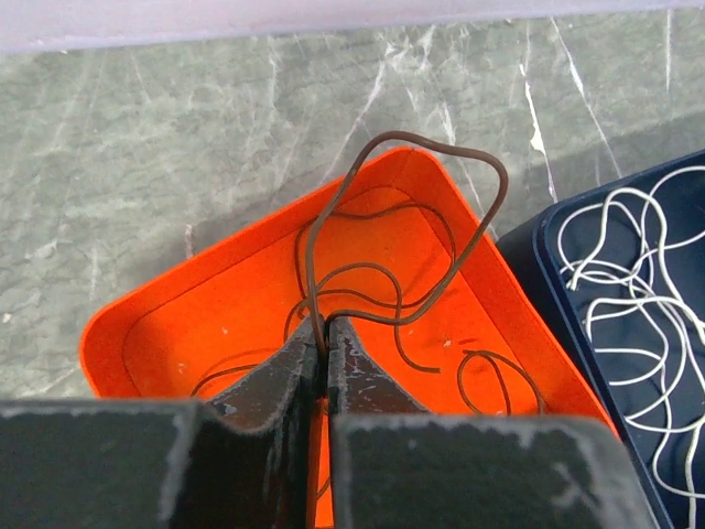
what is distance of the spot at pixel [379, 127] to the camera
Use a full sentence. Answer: Relative to the camera, the spot at pixel [379, 127] sits at a depth of 11.5 inches.
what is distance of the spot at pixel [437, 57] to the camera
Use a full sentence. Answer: Relative to the camera, the spot at pixel [437, 57] sits at a depth of 12.1 inches.
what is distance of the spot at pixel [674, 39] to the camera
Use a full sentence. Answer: Relative to the camera, the spot at pixel [674, 39] sits at a depth of 13.2 inches.
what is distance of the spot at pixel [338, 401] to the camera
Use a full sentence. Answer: Relative to the camera, the spot at pixel [338, 401] sits at a depth of 3.1 inches.
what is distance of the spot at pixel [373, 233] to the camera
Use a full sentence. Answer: Relative to the camera, the spot at pixel [373, 233] sits at a depth of 10.8 inches.
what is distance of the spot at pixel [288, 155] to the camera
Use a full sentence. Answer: Relative to the camera, the spot at pixel [288, 155] sits at a depth of 11.1 inches.
